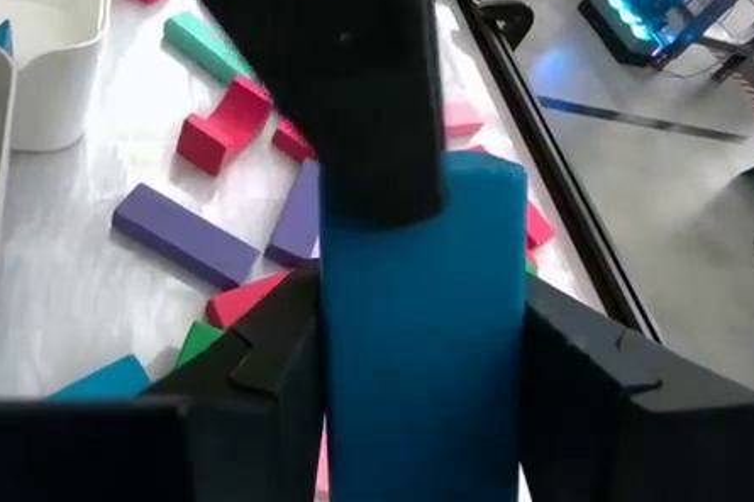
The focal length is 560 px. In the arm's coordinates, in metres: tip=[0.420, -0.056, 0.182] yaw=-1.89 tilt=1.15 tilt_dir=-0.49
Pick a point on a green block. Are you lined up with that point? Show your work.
Green block: pixel (194, 36)
Spot straight below the gripper: (396, 291)
Offset right in the image ≈ -0.067 m
Offset up in the image ≈ 0.285 m
Image right, in the arm's axes = (cos(yaw), sin(yaw)) = (cos(-1.89), sin(-1.89)) = (-0.314, -0.949)
Image up, in the arm's axes = (-sin(yaw), cos(yaw)) = (0.949, -0.314)
Move = offset right × image right + offset up × image up = -0.067 × (-0.314, -0.949) + 0.285 × (0.949, -0.314) = (0.292, -0.026) m
Target = tip + move = (0.420, -0.056) + (0.292, -0.026) = (0.712, -0.082) m
Distance to move = √(0.292² + (-0.026)²) = 0.293 m
Lined up (within 0.02 m)? 0.293 ≥ 0.02, so no
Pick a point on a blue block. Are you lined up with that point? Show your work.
Blue block: pixel (422, 299)
Spot straight below the gripper: (396, 291)
Offset right in the image ≈ -0.007 m (measured parallel to the ground, though from here the point appears right of the landing spot)
Offset up in the image ≈ -0.016 m
Image right, in the arm's axes = (cos(yaw), sin(yaw)) = (cos(-1.89), sin(-1.89)) = (-0.314, -0.949)
Image up, in the arm's axes = (-sin(yaw), cos(yaw)) = (0.949, -0.314)
Move = offset right × image right + offset up × image up = -0.007 × (-0.314, -0.949) + (-0.016) × (0.949, -0.314) = (-0.013, 0.012) m
Target = tip + move = (0.420, -0.056) + (-0.013, 0.012) = (0.407, -0.044) m
Distance to move = √((-0.013)² + 0.012²) = 0.018 m
Lined up (within 0.02 m)? 0.018 < 0.02, so yes
